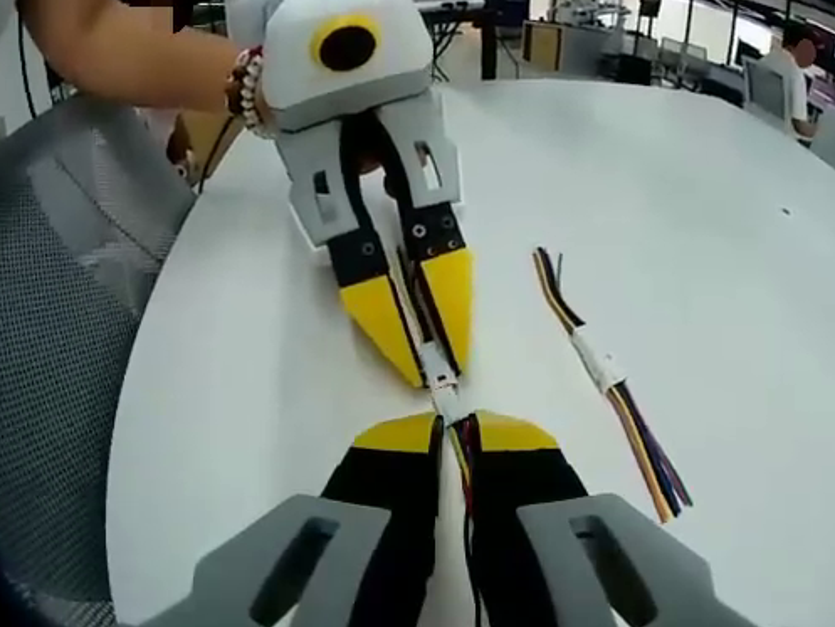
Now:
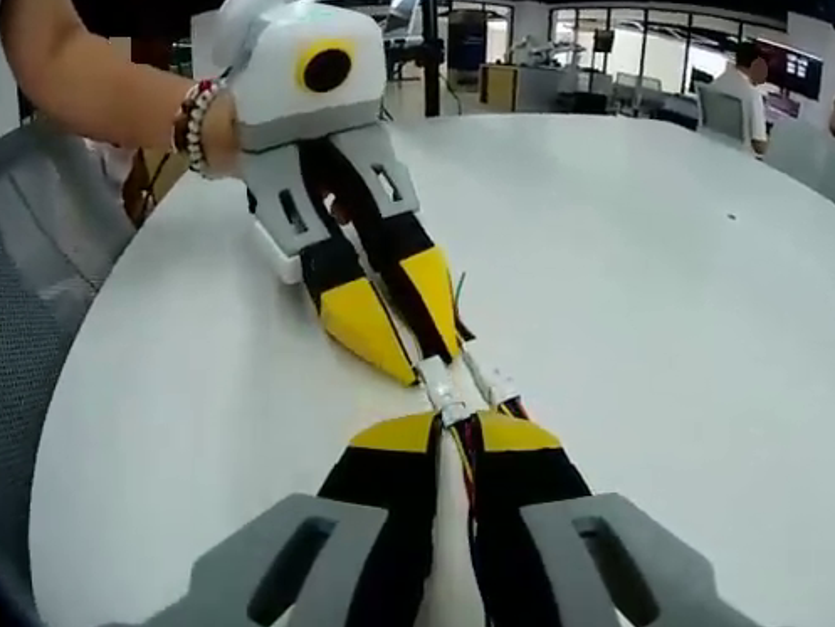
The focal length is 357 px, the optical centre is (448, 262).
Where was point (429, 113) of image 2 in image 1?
[485, 76]
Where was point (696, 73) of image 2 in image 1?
[742, 45]
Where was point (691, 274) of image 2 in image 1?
[743, 264]
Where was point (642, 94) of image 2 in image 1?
[687, 62]
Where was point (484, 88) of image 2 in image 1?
[527, 45]
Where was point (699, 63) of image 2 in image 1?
[746, 35]
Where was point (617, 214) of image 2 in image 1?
[678, 196]
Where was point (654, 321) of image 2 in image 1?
[712, 307]
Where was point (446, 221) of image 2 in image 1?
[524, 193]
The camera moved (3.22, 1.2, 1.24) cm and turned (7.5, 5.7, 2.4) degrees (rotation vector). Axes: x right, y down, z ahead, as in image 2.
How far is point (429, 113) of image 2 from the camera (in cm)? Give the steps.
Same point in image 1: (485, 76)
Lens distortion: too large to triangulate
Estimated depth ≈ 77.5 cm
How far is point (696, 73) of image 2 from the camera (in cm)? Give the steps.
Same point in image 1: (742, 45)
Lens distortion: too large to triangulate
Estimated depth ≈ 335.7 cm
